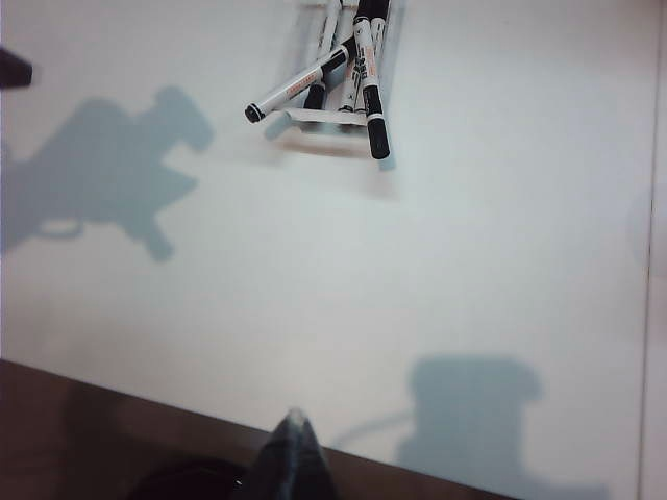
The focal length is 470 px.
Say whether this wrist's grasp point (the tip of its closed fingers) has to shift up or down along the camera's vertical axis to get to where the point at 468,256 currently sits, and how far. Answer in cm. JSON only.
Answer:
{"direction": "up", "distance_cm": 3.0}

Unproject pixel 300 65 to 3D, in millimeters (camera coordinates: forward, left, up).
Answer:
(480, 39, 185)

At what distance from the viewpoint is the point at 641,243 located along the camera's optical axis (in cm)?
38.6

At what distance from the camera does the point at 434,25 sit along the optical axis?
1.570 feet

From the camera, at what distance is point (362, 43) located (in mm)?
425

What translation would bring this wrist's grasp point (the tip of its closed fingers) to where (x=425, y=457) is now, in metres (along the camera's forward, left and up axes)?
(0.257, -0.073, -0.118)

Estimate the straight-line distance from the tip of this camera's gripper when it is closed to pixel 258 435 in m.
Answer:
0.302

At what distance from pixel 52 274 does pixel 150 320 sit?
0.109 metres

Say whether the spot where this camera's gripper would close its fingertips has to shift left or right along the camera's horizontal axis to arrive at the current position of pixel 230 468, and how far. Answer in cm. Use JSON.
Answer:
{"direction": "left", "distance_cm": 7.5}

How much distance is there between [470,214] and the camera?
410mm

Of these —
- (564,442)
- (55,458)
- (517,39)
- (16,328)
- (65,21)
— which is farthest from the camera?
(65,21)

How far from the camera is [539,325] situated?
0.374 meters

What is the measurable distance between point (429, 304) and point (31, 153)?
420 millimetres

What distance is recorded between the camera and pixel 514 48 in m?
0.460

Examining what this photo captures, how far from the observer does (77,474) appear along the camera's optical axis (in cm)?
37.7

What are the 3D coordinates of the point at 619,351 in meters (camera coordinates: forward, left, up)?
(0.362, -0.213, -0.078)

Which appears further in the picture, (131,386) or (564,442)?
(131,386)

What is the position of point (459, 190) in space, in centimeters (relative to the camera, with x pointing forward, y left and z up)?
(41.8, -10.5, 5.2)

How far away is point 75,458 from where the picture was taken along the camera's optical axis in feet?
1.251

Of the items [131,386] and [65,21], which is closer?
[131,386]

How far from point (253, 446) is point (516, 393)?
0.205m

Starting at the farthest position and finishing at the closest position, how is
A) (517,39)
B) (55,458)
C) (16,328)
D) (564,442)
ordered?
(517,39)
(16,328)
(55,458)
(564,442)

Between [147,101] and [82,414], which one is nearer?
[82,414]

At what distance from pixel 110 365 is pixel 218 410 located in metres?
0.103

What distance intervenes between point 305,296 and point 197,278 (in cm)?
9.9

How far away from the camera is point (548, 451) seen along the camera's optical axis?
0.345 metres

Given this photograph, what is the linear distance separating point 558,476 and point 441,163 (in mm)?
264
